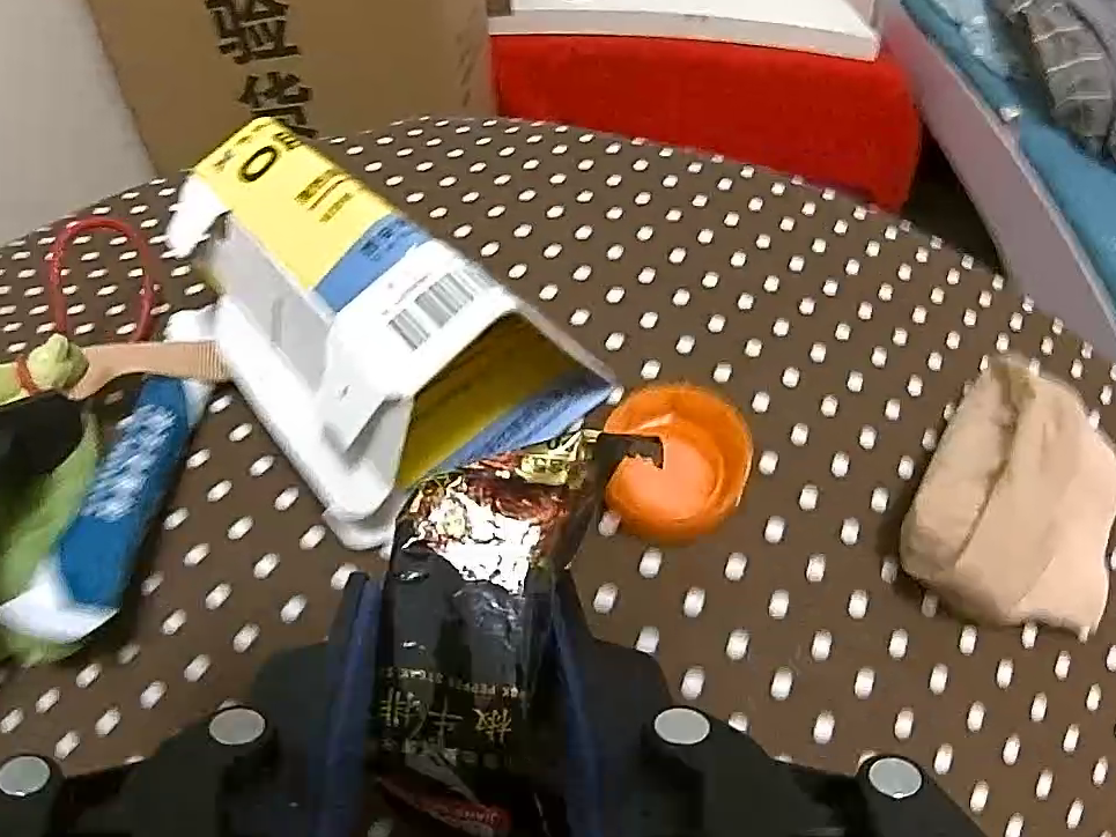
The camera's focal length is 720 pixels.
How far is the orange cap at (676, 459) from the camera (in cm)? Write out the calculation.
Actual size ≈ 3.2 cm
Edge pixels: (674, 384), (680, 544)
Size in pixels = √((680 − 674)² + (544 − 384)²) = 160 px
Distance from the camera = focal length × actual size / size in pixels = 720 × 3.2 / 160 = 14.4 cm
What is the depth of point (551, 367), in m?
0.15
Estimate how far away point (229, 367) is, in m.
0.16
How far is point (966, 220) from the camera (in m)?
1.16
